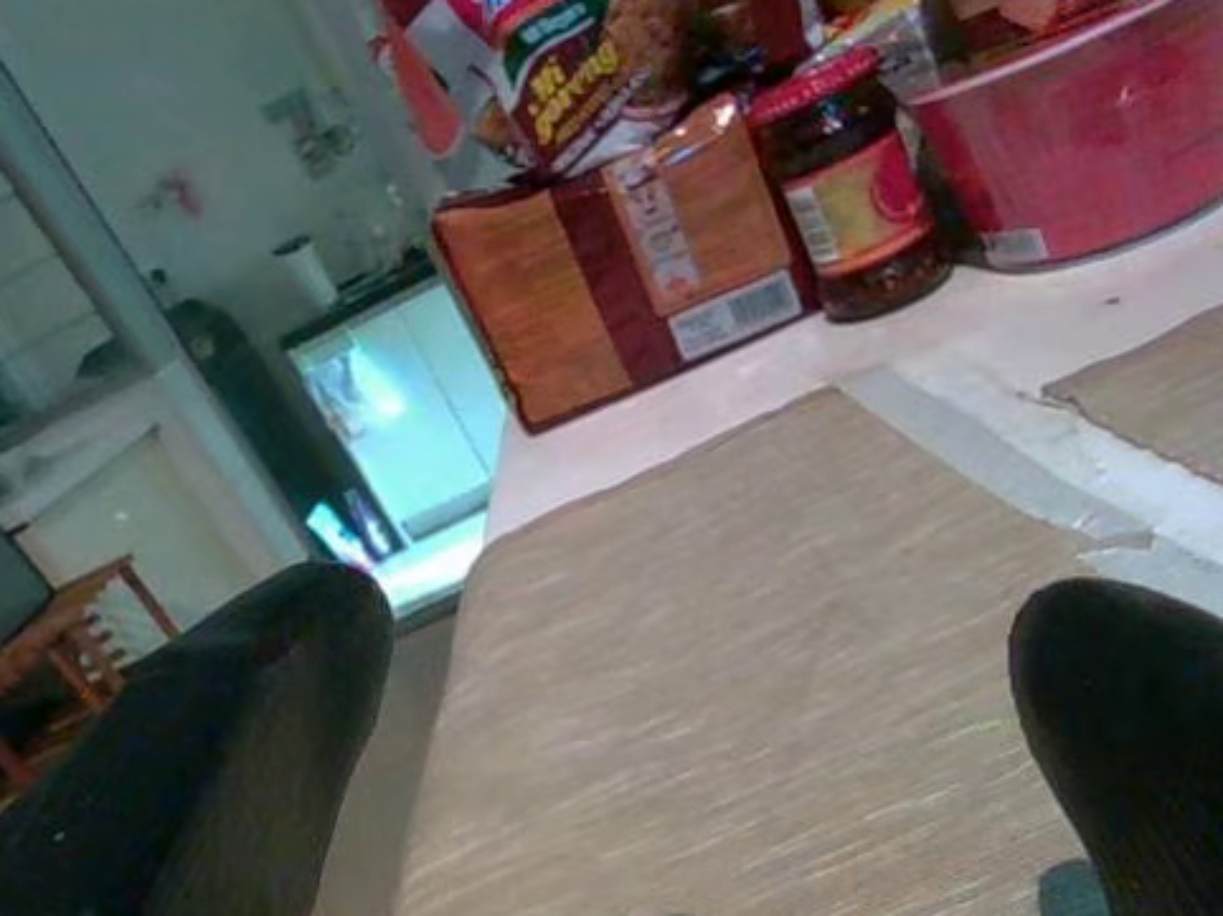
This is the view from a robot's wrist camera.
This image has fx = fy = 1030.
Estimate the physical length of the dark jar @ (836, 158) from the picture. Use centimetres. approx. 10.8 cm
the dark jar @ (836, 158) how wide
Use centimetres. approx. 5.3 cm
